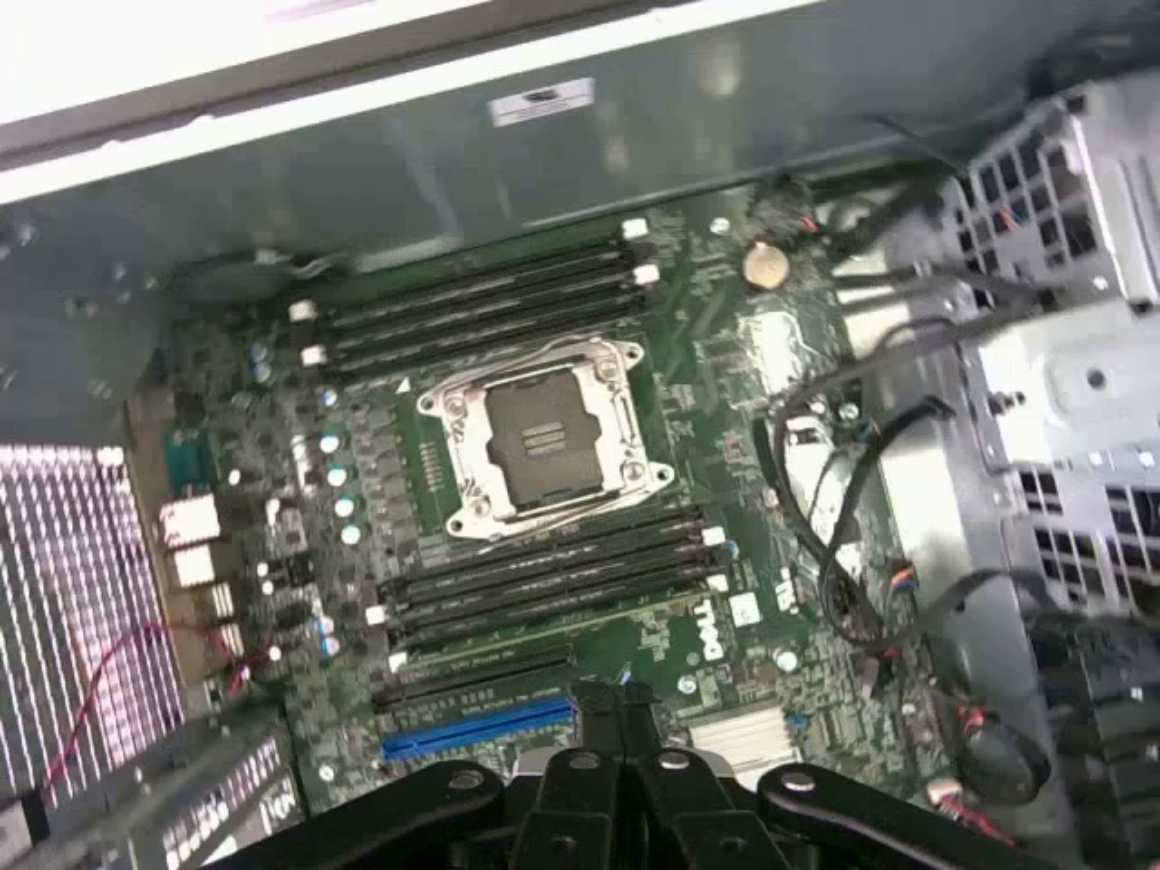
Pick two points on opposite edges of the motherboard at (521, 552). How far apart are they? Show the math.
True size ≈ 25.4 cm
Edge pixels: (204, 617), (776, 501)
Size in pixels = √((776 − 204)² + (617 − 501)²) = 584 px
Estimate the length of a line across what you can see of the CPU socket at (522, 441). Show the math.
True size ≈ 8.5 cm
Edge pixels: (453, 459), (635, 414)
Size in pixels = √((635 − 453)² + (459 − 414)²) = 187 px
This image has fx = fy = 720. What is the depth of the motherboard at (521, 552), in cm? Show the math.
Depth = focal length × true size ÷ size in pixels = 720 × 25.4 ÷ 584 = 31.3 cm
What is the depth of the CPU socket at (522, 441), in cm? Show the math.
Depth = focal length × true size ÷ size in pixels = 720 × 8.5 ÷ 187 = 32.7 cm
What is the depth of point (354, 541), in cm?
32.5
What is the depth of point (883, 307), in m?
0.32
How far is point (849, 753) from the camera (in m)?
0.32
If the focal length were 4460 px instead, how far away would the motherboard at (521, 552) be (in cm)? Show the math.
Depth = focal length × true size ÷ size in pixels = 4460 × 25.4 ÷ 584 = 194.0 cm
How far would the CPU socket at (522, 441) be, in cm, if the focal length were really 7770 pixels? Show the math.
Depth = focal length × true size ÷ size in pixels = 7770 × 8.5 ÷ 187 = 353.2 cm
